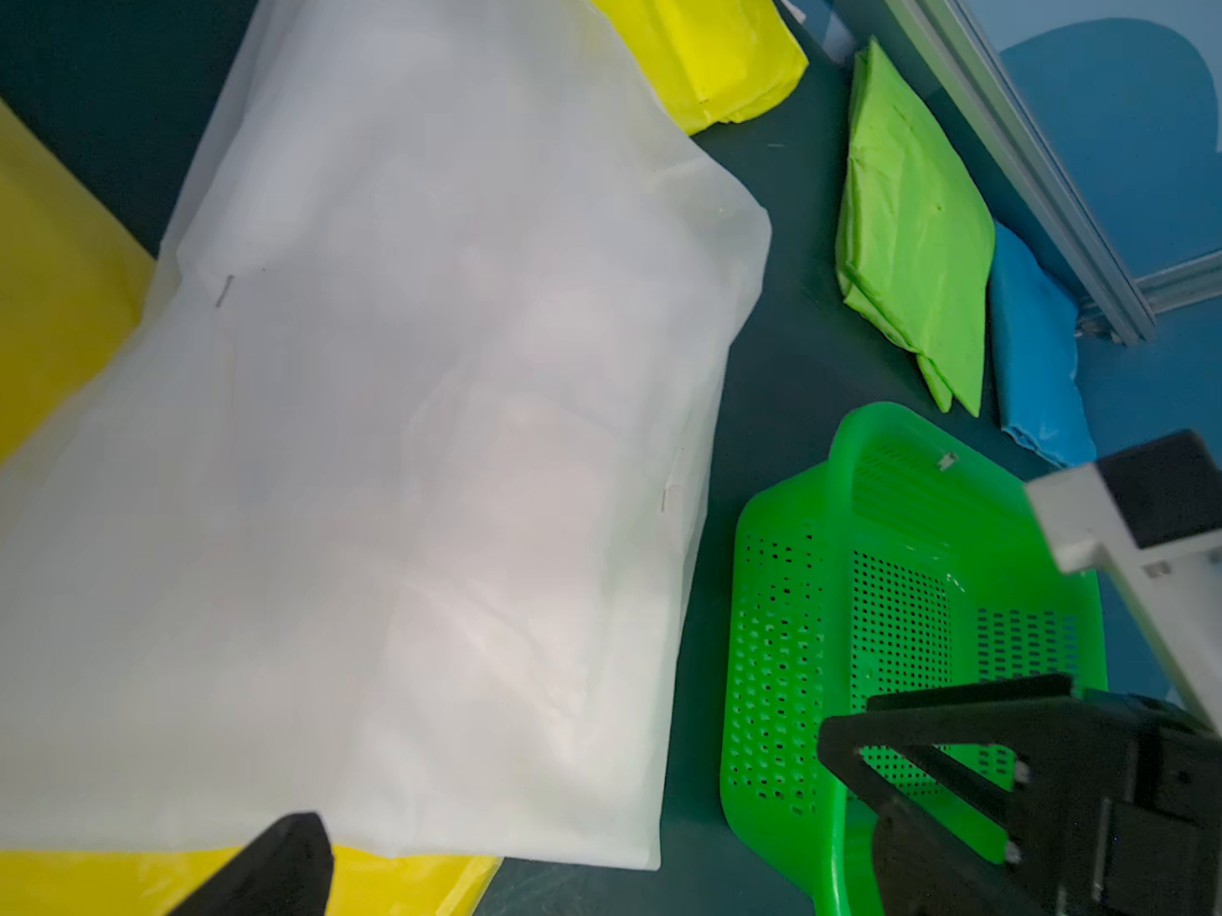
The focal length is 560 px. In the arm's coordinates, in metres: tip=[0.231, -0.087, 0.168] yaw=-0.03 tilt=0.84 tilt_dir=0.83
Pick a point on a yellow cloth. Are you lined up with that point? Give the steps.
Yellow cloth: pixel (689, 9)
Spot straight below the gripper: (406, 675)
Offset right in the picture ≈ 0.155 m
Offset up in the picture ≈ 0.336 m
Picture right, in the arm's axes = (cos(yaw), sin(yaw)) = (cos(-0.03), sin(-0.03)) = (1.000, -0.030)
Picture up, in the arm's axes = (-sin(yaw), cos(yaw)) = (0.030, 1.000)
Move = offset right × picture right + offset up × picture up = 0.155 × (1.000, -0.030) + 0.336 × (0.030, 1.000) = (0.165, 0.331) m
Goal = tip + move = (0.231, -0.087) + (0.165, 0.331) = (0.396, 0.244) m
Distance to move = √(0.165² + 0.331²) = 0.370 m
Lined up (within 0.02 m)? 0.370 ≥ 0.02, so no
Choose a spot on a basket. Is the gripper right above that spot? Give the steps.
Basket: pixel (895, 582)
Spot straight below the gripper: (406, 675)
Offset right in the picture ≈ 0.384 m
Offset up in the picture ≈ 0.015 m
Picture right, in the arm's axes = (cos(yaw), sin(yaw)) = (cos(-0.03), sin(-0.03)) = (1.000, -0.030)
Picture up, in the arm's axes = (-sin(yaw), cos(yaw)) = (0.030, 1.000)
Move = offset right × picture right + offset up × picture up = 0.384 × (1.000, -0.030) + 0.015 × (0.030, 1.000) = (0.384, 0.003) m
Goal = tip + move = (0.231, -0.087) + (0.384, 0.003) = (0.615, -0.084) m
Distance to move = √(0.384² + 0.003²) = 0.384 m
Lined up (within 0.02 m)? 0.384 ≥ 0.02, so no
